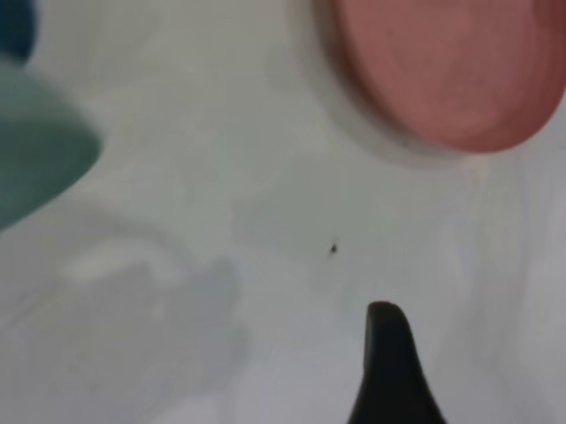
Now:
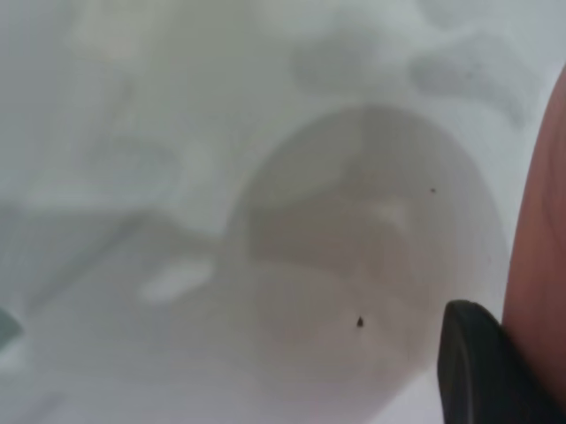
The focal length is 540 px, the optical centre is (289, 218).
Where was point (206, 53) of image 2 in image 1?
out of view
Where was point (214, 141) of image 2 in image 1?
[224, 70]
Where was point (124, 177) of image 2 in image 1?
[145, 88]
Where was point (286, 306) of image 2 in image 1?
[273, 222]
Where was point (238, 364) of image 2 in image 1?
[228, 266]
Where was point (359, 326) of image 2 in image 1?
[332, 252]
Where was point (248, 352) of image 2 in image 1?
[238, 257]
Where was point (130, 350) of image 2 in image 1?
[138, 239]
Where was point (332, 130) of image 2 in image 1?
[326, 76]
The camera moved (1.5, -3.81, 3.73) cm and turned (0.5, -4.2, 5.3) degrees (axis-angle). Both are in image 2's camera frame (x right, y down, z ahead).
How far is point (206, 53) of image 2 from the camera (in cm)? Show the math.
Match in image 1: out of view, so can't triangulate
Depth ≈ 25.7 cm
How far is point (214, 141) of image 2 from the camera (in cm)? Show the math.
Match in image 1: (224, 70)
Lens distortion: small
Without the rotation = (224, 70) rotated by (-0.5, 4.2, -5.3) degrees = (251, 81)
Shift in y = 81 - 141 = -60 px
Pixels from centre = 81 - 218 = -137 px
Depth = (focal length * move down - pixels from centre * move ahead) / shift = (540 * (-3.81) - (-137) * 3.73) / (-60) = (-2057.4 - (-511.01)) / (-60) = -1546.39 / (-60) = 25.8 cm
